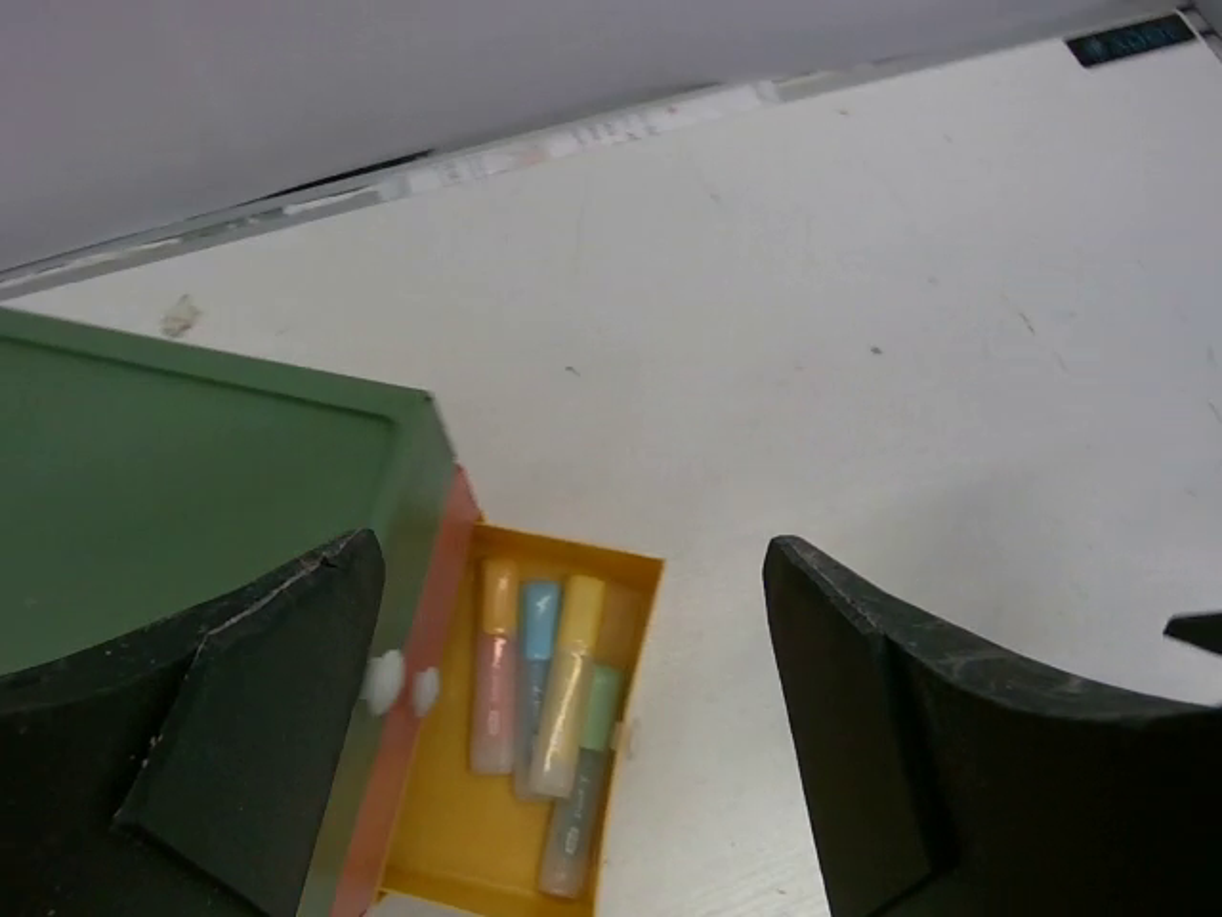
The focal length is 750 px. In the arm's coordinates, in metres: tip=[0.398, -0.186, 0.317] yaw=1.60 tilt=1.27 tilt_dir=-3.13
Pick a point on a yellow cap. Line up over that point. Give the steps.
Yellow cap: at (583, 591)
Spot straight below the gripper: (564, 687)
Gap right in the image ≈ 0.010 m
Gap up in the image ≈ 0.053 m
Image right, in the arm's axes = (cos(yaw), sin(yaw)) = (cos(1.60), sin(1.60)) = (-0.029, 1.000)
Image up, in the arm's axes = (-sin(yaw), cos(yaw)) = (-1.000, -0.029)
Move = gap right * image right + gap up * image up = 0.010 * (-0.029, 1.000) + 0.053 * (-1.000, -0.029) = (-0.053, 0.008) m
Goal = tip + move = (0.398, -0.186) + (-0.053, 0.008) = (0.345, -0.178) m
Length of the move = sqrt((-0.053)^2 + 0.008^2) = 0.054 m
Lined up before moving (within 0.02 m)? 0.054 >= 0.02, so no
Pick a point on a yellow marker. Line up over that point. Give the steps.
Yellow marker: at (554, 765)
Spot straight below the gripper: (564, 687)
Gap right in the image ≈ -0.004 m
Gap up in the image ≈ -0.040 m
Image right, in the arm's axes = (cos(yaw), sin(yaw)) = (cos(1.60), sin(1.60)) = (-0.029, 1.000)
Image up, in the arm's axes = (-sin(yaw), cos(yaw)) = (-1.000, -0.029)
Move = gap right * image right + gap up * image up = -0.004 * (-0.029, 1.000) + (-0.040) * (-1.000, -0.029) = (0.040, -0.003) m
Goal = tip + move = (0.398, -0.186) + (0.040, -0.003) = (0.438, -0.189) m
Length of the move = sqrt(0.040^2 + (-0.003)^2) = 0.040 m
Lined up before moving (within 0.02 m)? 0.040 >= 0.02, so no
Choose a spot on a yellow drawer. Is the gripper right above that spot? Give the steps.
Yellow drawer: at (468, 841)
Spot straight below the gripper: (564, 687)
Gap right in the image ≈ -0.049 m
Gap up in the image ≈ -0.078 m
Image right, in the arm's axes = (cos(yaw), sin(yaw)) = (cos(1.60), sin(1.60)) = (-0.029, 1.000)
Image up, in the arm's axes = (-sin(yaw), cos(yaw)) = (-1.000, -0.029)
Move = gap right * image right + gap up * image up = -0.049 * (-0.029, 1.000) + (-0.078) * (-1.000, -0.029) = (0.079, -0.047) m
Goal = tip + move = (0.398, -0.186) + (0.079, -0.047) = (0.477, -0.233) m
Length of the move = sqrt(0.079^2 + (-0.047)^2) = 0.092 m
Lined up (within 0.02 m)? 0.092 >= 0.02, so no
